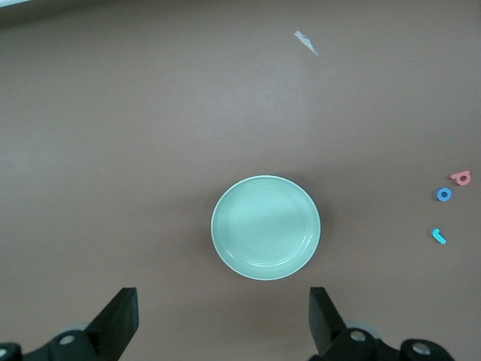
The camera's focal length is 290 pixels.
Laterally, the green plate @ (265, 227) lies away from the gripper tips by 2.1 inches to the right.
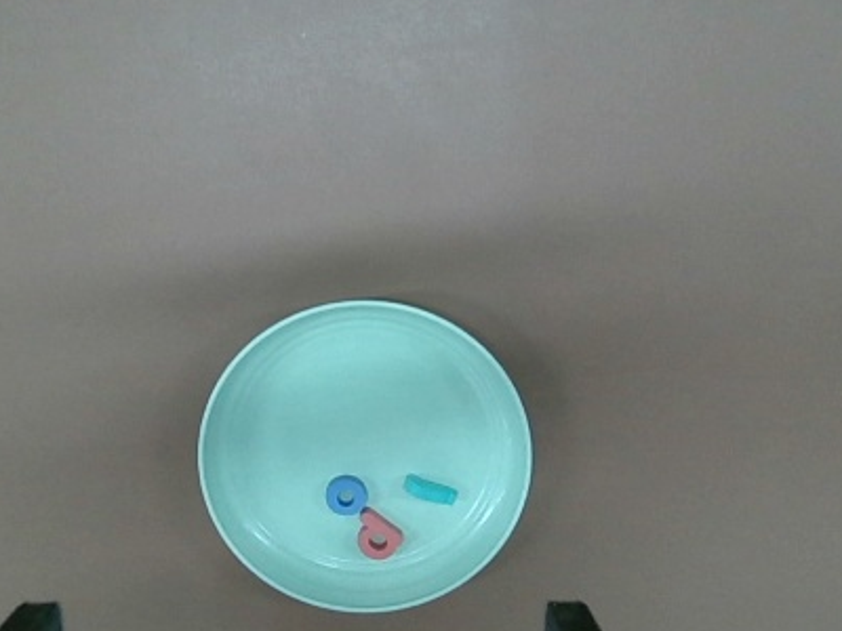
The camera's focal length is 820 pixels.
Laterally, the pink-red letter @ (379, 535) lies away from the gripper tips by 0.9 inches to the right.
